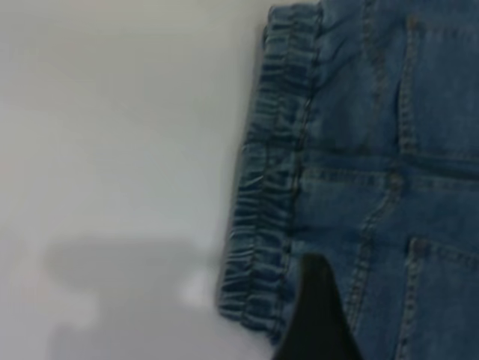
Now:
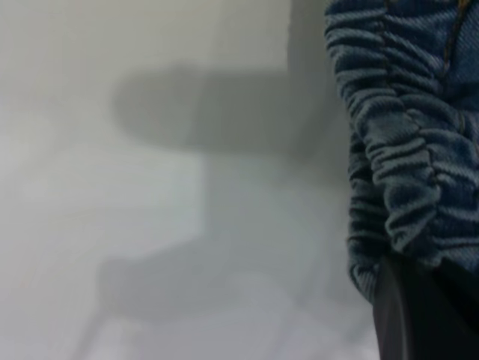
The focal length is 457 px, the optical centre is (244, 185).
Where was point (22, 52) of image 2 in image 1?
[95, 168]
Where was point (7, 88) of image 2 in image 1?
[81, 185]
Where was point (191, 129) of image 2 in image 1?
[175, 222]
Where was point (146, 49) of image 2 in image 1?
[159, 178]
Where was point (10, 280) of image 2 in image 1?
[51, 294]
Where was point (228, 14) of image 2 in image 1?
[204, 168]
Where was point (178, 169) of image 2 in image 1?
[164, 243]
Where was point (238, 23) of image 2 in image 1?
[209, 173]
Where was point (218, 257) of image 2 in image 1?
[177, 298]
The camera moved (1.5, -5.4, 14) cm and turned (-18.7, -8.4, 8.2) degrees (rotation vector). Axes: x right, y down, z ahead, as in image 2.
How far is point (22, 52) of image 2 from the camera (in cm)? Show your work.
Match in image 1: (95, 168)
Lens distortion: small
Without the rotation = (95, 168) rotated by (18.7, 8.4, -8.2) degrees = (148, 33)
Parallax in x = 148 - 22 = 126 px
Pixels from centre = 148 - 244 = -96 px
Depth = (focal length * move right - pixels from centre * move ahead) / parallax = (457 * 1.5 - (-96) * 14) / 126 = (685.5 - (-1344)) / 126 = 2029.5 / 126 = 16.1 cm
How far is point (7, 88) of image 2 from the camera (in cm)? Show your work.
Match in image 1: (81, 185)
Lens distortion: small
Without the rotation = (81, 185) rotated by (18.7, 8.4, -8.2) degrees = (139, 53)
Parallax in x = 139 - 7 = 132 px
Pixels from centre = 139 - 244 = -105 px
Depth = (focal length * move right - pixels from centre * move ahead) / parallax = (457 * 1.5 - (-105) * 14) / 132 = (685.5 - (-1470)) / 132 = 2155.5 / 132 = 16.3 cm
